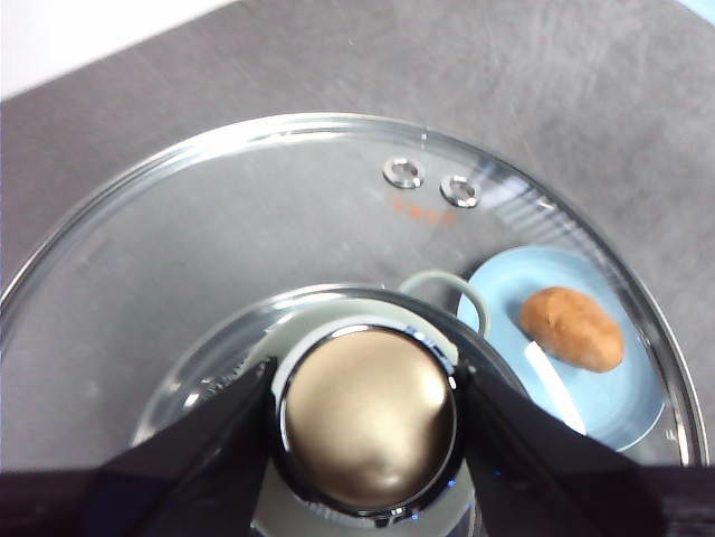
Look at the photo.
Pick the farther one: pixel (98,424) or pixel (198,103).

Pixel (198,103)

how much deeper in the frame is pixel (402,64) than pixel (604,453)
Report lengths in inches.

Approximately 22.3 inches

Pixel (143,135) is how far from the camera in inches?

Approximately 21.6 inches

Which of pixel (288,28) and pixel (125,182) is at the front, depth-wise?

Pixel (125,182)

Give an estimate of the distance between pixel (143,135) and pixel (125,182). Report lengths in inches.

Approximately 15.7 inches

Using depth, how far is pixel (604,453) from pixel (198,103) in inches?

Approximately 23.2 inches

